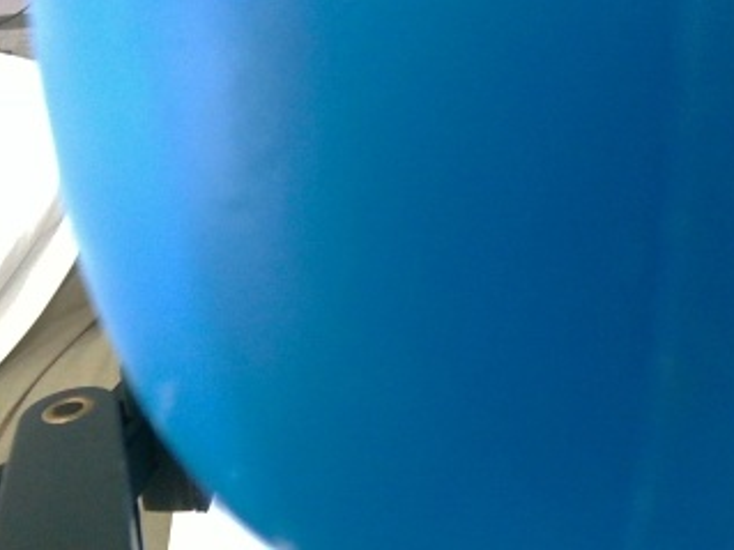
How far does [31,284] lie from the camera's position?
0.301 m

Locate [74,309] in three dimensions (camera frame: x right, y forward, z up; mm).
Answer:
(-191, 327, -23)

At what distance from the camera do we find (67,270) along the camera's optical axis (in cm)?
32.0

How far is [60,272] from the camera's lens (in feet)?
1.037

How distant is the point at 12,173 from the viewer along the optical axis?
30.0 cm

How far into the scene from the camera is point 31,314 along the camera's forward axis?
0.977 feet

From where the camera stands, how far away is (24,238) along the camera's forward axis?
0.296m

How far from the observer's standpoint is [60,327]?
12.42 inches

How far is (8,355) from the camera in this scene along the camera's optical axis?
0.287 meters

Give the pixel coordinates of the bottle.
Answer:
(459, 275)
